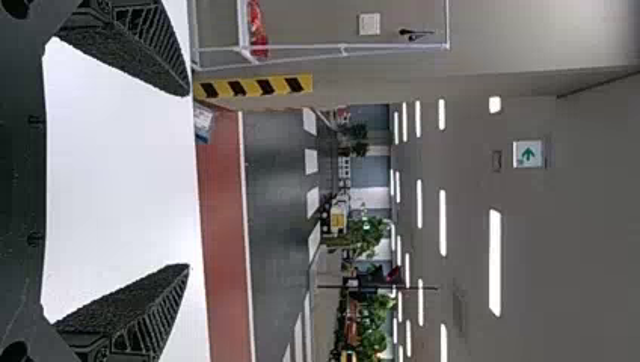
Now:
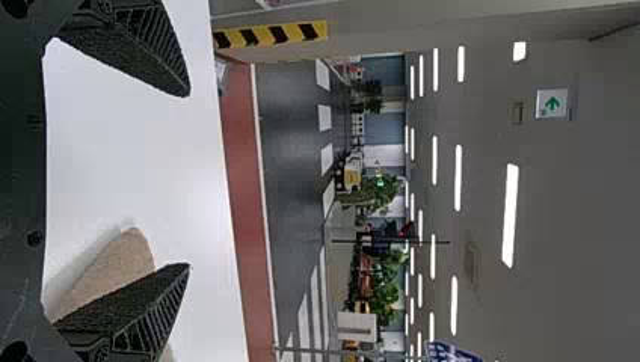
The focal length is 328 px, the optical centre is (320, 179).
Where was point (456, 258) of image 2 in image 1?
[444, 305]
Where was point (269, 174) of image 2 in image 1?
[253, 219]
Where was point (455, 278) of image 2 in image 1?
[443, 326]
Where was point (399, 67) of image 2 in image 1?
[383, 113]
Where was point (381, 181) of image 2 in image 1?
[367, 225]
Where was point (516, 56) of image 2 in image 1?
[492, 109]
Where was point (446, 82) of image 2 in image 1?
[428, 129]
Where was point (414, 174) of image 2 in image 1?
[400, 216]
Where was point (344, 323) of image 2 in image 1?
out of view
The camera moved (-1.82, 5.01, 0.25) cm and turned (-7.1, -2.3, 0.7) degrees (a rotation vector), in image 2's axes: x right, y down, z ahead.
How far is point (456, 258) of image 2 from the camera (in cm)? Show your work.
In image 1: (444, 305)
Lens distortion: small
Without the rotation = (444, 305) rotated by (7.1, 2.3, -0.7) degrees = (455, 260)
Parallax in y = 260 - 258 = 2 px, too small to triangulate
Depth by eye ~ 656.4 cm
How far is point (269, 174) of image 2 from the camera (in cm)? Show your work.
In image 1: (253, 219)
Lens distortion: small
Without the rotation = (253, 219) rotated by (7.1, 2.3, -0.7) degrees = (267, 179)
Parallax in y = 179 - 174 = 5 px, too small to triangulate
Depth by eye ~ 350.1 cm
